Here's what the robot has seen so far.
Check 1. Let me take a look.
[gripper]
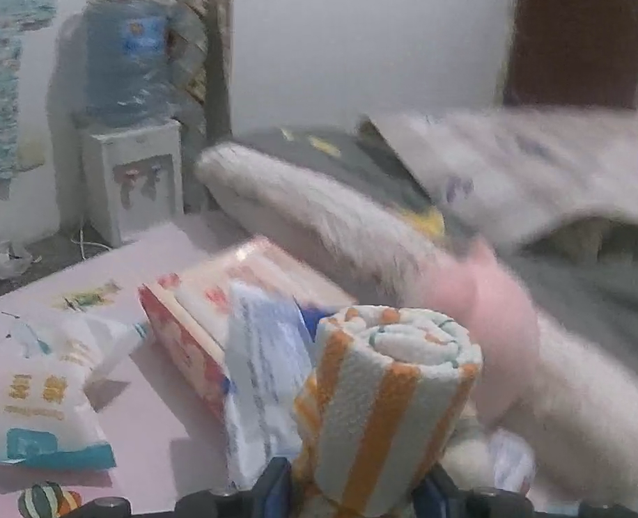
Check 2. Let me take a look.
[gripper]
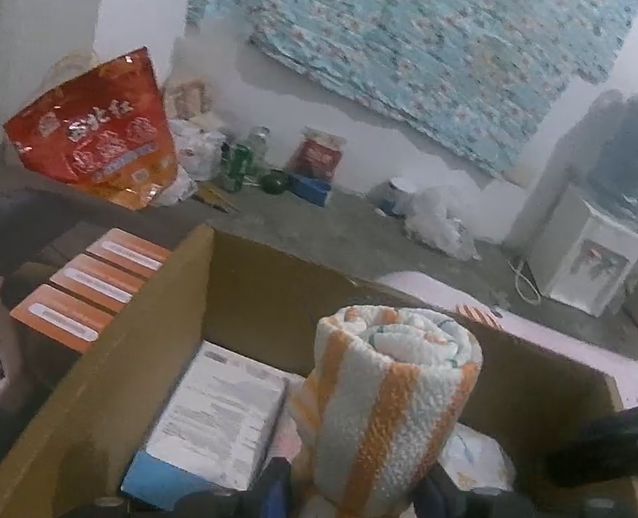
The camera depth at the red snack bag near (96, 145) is 126.4 centimetres.
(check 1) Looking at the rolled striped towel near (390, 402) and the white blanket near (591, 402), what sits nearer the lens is the rolled striped towel.
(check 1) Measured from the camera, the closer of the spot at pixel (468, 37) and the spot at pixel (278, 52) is the spot at pixel (278, 52).
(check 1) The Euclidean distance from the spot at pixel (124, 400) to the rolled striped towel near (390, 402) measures 28.1 centimetres.
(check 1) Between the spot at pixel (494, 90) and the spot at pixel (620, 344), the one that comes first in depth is the spot at pixel (620, 344).
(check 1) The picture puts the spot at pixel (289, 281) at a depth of 37.1 centimetres.
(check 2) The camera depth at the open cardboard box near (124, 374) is 25.2 centimetres.
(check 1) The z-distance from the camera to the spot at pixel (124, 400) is 33.5 centimetres.
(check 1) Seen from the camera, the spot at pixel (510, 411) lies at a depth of 29.7 centimetres.
